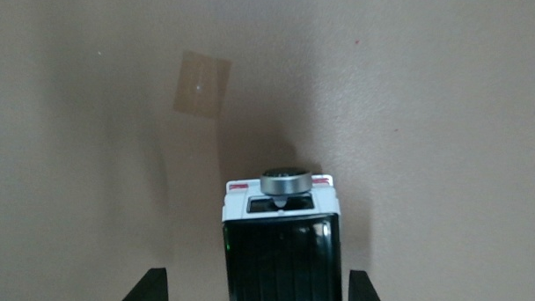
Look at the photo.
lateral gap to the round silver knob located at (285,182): right by 0.011 m
